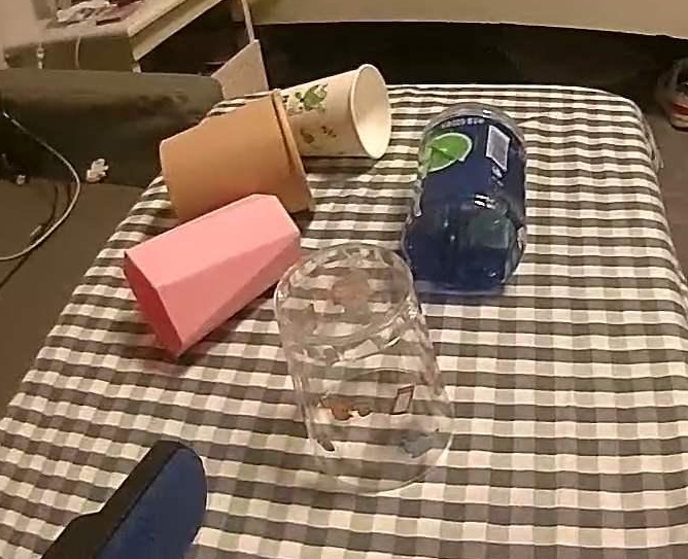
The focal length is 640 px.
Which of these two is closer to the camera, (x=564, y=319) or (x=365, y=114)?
(x=564, y=319)

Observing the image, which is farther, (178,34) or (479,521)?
(178,34)

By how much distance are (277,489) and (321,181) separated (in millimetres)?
248

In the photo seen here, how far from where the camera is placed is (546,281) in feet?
1.167

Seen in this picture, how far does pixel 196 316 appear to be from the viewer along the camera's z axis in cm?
33.7

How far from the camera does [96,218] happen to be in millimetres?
871

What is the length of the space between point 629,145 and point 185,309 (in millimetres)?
340

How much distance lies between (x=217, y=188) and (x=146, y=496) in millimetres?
316

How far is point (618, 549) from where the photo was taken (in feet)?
0.763

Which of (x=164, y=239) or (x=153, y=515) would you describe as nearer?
(x=153, y=515)

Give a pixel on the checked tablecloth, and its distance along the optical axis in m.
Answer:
(476, 554), 0.247 m

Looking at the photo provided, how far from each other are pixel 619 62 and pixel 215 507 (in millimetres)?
1595

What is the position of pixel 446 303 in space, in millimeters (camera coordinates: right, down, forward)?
(58, 14, 358)

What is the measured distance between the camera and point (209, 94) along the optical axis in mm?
861

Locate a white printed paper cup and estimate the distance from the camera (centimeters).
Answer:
(337,111), 43.8 centimeters

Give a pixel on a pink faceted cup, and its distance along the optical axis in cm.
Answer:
[213,271], 34.0 cm

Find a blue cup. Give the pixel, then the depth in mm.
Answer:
[468, 214], 328 mm

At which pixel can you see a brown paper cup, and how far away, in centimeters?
(234, 168), 39.0 centimeters

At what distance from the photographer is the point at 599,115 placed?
481mm

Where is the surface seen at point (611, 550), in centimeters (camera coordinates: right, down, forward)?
(10.7, 11.6, 23.2)

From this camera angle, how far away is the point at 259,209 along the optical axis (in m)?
0.368

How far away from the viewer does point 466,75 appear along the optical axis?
1.664 meters

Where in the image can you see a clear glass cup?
[365, 365]
